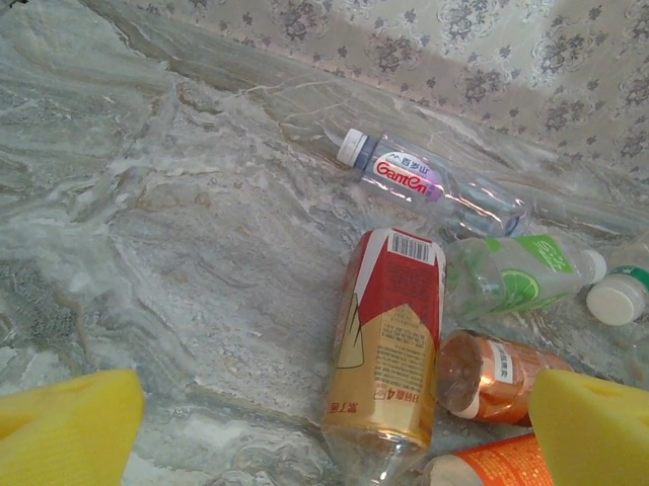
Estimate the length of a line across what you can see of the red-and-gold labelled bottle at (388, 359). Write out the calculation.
Actual size ≈ 6.1 cm
Endpoints: (333, 353), (433, 364)
Apparent size = √((433 − 333)² + (364 − 353)²) = 101 px
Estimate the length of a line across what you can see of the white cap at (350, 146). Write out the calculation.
Actual size ≈ 3.1 cm
Endpoints: (343, 162), (359, 131)
Apparent size = √((359 − 343)² + (162 − 131)²) = 35 px
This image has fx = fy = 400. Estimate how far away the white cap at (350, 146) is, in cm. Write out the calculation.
Depth = focal length × actual size ÷ apparent size = 400 × 3.1 ÷ 35 = 35.4 cm
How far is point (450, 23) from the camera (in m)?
0.431
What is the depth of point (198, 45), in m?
0.433
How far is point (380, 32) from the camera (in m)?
0.450
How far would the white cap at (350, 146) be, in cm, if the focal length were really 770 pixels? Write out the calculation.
Depth = focal length × actual size ÷ apparent size = 770 × 3.1 ÷ 35 = 68.2 cm
